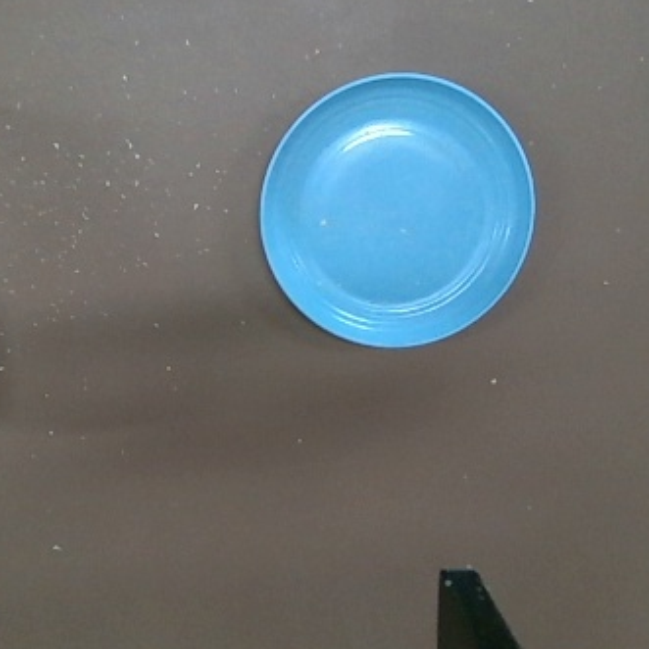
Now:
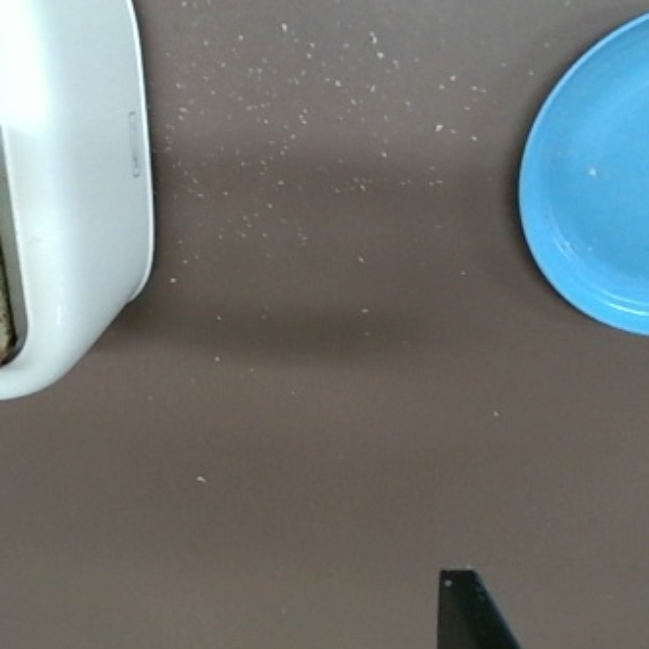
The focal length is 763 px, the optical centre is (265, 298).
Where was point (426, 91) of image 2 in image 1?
[180, 179]
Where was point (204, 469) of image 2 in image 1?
[59, 539]
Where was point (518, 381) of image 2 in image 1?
[311, 408]
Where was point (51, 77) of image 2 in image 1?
out of view
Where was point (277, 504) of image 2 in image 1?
[130, 560]
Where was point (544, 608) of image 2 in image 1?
[387, 616]
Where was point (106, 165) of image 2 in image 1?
out of view
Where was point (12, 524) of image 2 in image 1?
out of view
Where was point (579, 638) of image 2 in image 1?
[425, 638]
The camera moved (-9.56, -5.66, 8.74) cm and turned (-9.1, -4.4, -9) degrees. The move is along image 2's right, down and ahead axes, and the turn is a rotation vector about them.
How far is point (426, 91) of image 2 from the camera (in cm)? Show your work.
Match in image 1: (180, 179)
Lens distortion: small
Corrected for the turn = (180, 179) rotated by (9.1, 4.4, 9) degrees = (267, 44)
Disparity in x = 267 − 426 = -159 px
Pixels from centre = 267 − 265 = 2 px
Depth = (focal length × move right − pixels from centre × move ahead) / disparity = (763 × (-9.56) − 2 × 8.74) / (-159) = (-7294.28 − 17.48) / (-159) = -7311.76 / (-159) = 46.0 cm
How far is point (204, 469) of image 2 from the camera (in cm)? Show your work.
Match in image 1: (59, 539)
Lens distortion: small
Corrected for the turn = (59, 539) rotated by (9.1, 4.4, 9) degrees = (102, 380)
Disparity in x = 102 − 204 = -102 px
Pixels from centre = 102 − 265 = -163 px
Depth = (focal length × move right − pixels from centre × move ahead) / disparity = (763 × (-9.56) − (-163) × 8.74) / (-102) = (-7294.28 − (-1424.62)) / (-102) = -5869.66 / (-102) = 57.5 cm
